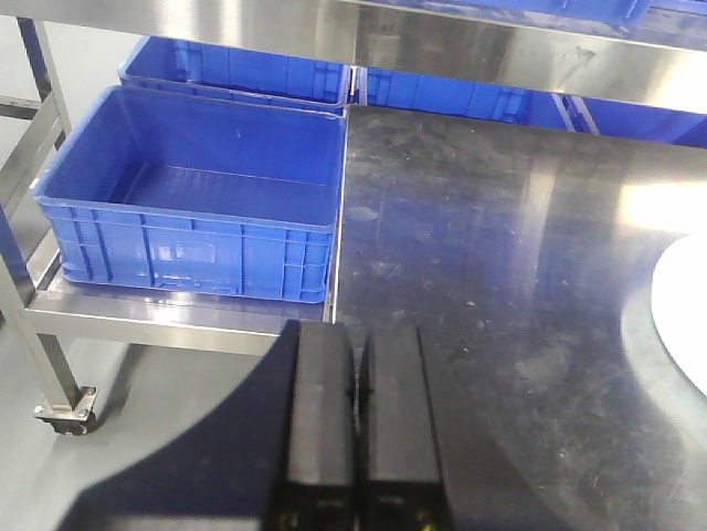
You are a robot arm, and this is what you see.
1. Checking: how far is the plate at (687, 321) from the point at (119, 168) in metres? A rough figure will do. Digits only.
0.92
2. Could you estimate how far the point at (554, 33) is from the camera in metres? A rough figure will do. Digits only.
0.50
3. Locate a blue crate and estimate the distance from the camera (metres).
(193, 199), 1.02m
